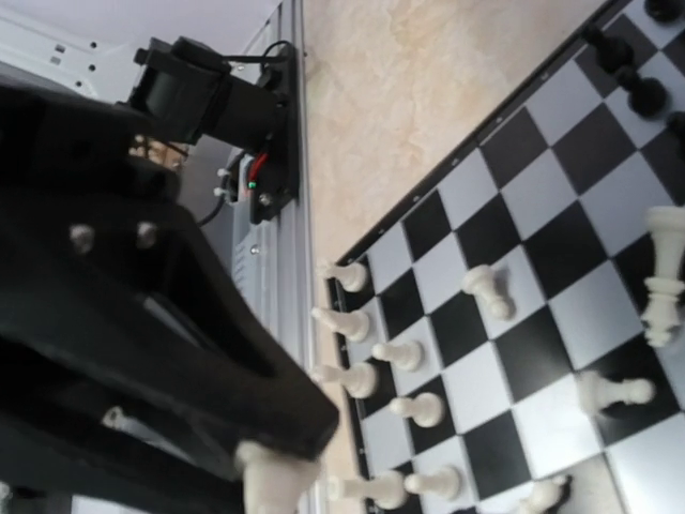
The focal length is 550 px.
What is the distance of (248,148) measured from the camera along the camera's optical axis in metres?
0.517

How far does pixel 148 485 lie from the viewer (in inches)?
3.89

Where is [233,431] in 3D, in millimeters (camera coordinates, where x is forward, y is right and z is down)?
(96, -19, 32)

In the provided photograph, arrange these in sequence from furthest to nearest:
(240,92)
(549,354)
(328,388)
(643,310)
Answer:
(240,92)
(328,388)
(549,354)
(643,310)

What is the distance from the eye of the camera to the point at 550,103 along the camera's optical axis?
0.784ft

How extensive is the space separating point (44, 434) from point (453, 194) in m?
0.226

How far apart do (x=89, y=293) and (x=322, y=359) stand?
0.282m

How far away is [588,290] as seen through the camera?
200 millimetres

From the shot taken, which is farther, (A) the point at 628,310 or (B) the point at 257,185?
(B) the point at 257,185

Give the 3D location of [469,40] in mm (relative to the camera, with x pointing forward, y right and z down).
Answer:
(325, 83, -137)

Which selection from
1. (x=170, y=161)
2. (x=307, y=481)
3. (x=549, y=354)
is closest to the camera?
(x=307, y=481)

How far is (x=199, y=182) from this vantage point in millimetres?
637

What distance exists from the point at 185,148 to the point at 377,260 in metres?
0.406

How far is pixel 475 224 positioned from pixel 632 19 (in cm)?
11.8

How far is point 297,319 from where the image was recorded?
0.406 metres

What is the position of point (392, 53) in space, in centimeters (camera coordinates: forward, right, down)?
(39.6, 4.1, -15.4)

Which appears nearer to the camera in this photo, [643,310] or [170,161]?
[643,310]

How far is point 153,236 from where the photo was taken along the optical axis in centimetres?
12.7

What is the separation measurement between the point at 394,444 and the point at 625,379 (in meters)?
0.125

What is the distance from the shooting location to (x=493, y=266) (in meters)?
0.243

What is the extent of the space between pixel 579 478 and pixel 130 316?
16.8 centimetres

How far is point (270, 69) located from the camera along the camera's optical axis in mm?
553

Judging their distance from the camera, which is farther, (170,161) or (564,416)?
(170,161)
